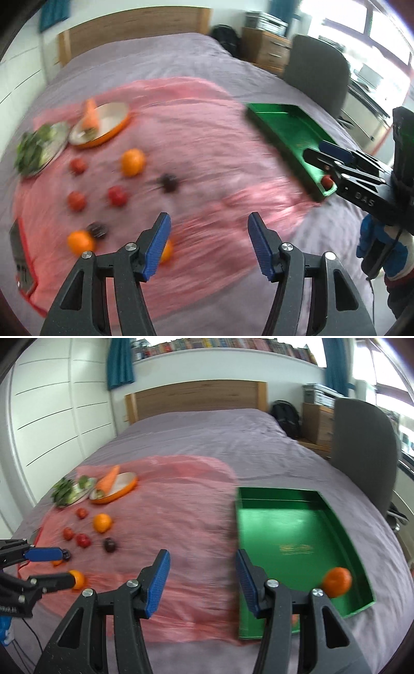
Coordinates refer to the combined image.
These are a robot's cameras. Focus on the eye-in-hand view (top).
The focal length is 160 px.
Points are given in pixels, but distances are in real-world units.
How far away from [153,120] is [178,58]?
0.692 m

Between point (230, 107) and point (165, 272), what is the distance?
0.390m

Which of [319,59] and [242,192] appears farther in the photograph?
[319,59]

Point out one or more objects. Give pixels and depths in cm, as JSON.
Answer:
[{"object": "small red fruit", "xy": [327, 181], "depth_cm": 25.2}, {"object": "green tray", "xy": [284, 129], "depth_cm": 37.9}, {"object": "orange bowl", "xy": [114, 129], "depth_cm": 28.4}, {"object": "pink cloth", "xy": [207, 144], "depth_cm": 28.3}]

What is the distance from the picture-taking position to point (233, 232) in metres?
0.196

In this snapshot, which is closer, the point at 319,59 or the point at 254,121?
the point at 254,121

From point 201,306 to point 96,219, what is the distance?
19.0cm

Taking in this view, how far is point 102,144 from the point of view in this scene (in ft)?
0.916

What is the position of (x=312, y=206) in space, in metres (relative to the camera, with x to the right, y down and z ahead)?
(0.187, 0.057, 0.235)

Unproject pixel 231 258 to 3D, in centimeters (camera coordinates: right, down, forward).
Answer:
(3.0, 10.4, 17.6)

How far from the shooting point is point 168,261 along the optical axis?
168mm

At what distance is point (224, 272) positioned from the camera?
0.543 feet

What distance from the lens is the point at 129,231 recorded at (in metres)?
0.188

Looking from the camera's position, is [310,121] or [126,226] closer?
[126,226]

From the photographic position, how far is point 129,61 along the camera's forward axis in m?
0.661

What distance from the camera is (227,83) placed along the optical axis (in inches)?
20.95

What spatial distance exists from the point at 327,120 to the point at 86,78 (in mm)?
1128

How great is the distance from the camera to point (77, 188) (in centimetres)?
21.1
